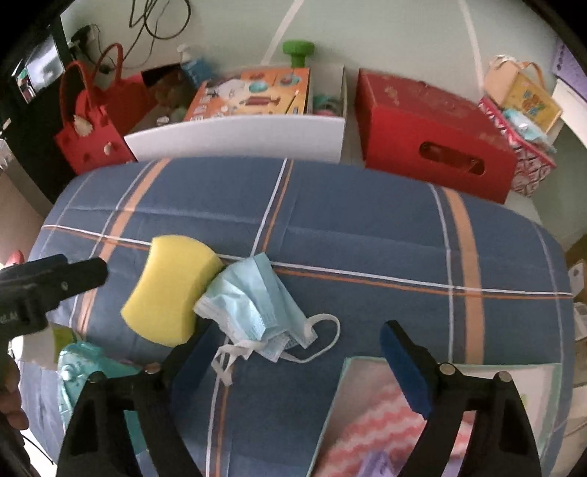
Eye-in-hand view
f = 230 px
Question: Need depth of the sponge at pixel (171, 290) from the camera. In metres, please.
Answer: 0.168 meters

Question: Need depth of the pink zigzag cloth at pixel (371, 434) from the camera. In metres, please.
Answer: 0.106 meters

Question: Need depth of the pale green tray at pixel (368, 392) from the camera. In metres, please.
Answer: 0.128 meters

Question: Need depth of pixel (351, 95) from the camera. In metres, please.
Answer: 0.480 meters

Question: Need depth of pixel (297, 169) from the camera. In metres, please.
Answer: 0.279 meters

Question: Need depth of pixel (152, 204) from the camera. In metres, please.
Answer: 0.262 meters

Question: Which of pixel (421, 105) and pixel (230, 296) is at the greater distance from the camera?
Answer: pixel (421, 105)

